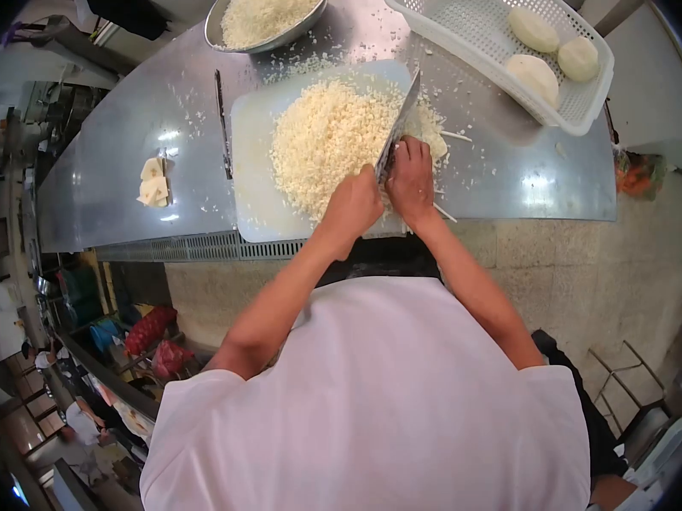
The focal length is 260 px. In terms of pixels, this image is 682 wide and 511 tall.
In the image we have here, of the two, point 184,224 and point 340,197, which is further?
point 184,224

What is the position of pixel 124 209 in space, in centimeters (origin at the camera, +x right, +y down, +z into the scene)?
(-79.7, -16.9, 70.6)

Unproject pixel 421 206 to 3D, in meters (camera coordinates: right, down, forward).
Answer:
(0.129, -0.078, 0.399)

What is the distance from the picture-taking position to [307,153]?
43.0 cm

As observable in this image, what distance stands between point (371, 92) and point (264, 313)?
0.422 metres

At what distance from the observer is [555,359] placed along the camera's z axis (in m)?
1.127

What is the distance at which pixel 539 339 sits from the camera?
129.0cm

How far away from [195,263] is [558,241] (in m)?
2.409

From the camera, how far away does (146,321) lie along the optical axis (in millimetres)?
1800

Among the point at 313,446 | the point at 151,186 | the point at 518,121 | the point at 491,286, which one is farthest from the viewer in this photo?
the point at 151,186

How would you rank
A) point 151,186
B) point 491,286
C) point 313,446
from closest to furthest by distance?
point 313,446, point 491,286, point 151,186

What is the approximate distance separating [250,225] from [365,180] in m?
0.295

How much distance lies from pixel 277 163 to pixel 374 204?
24.4cm

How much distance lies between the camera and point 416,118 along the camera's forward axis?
0.416 meters

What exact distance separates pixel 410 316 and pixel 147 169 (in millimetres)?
762

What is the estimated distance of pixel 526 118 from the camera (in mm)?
379

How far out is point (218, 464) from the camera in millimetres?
124

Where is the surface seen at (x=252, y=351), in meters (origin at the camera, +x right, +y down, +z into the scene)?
(-0.127, 0.137, 0.342)

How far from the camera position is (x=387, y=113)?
0.418 meters

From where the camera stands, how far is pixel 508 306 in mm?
323

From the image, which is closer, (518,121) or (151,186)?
(518,121)

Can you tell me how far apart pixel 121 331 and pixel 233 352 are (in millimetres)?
3085
